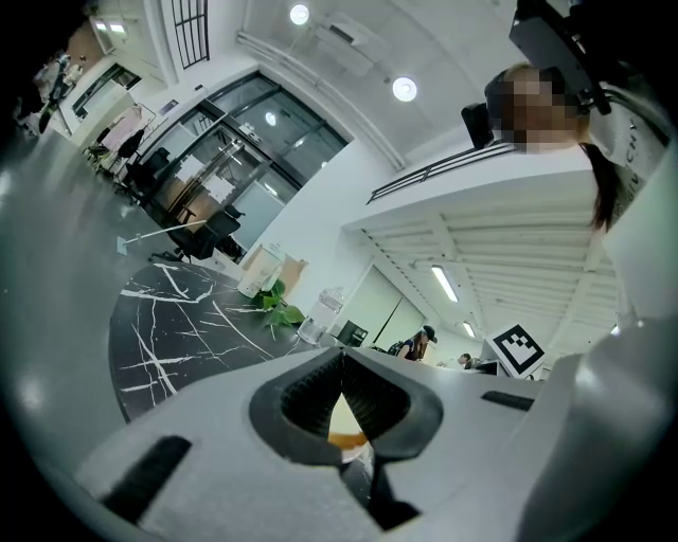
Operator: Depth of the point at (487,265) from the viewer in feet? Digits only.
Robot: 6.8
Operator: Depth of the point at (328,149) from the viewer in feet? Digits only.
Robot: 11.3
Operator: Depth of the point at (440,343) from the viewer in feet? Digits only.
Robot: 16.2
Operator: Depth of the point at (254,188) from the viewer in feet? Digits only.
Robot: 9.5
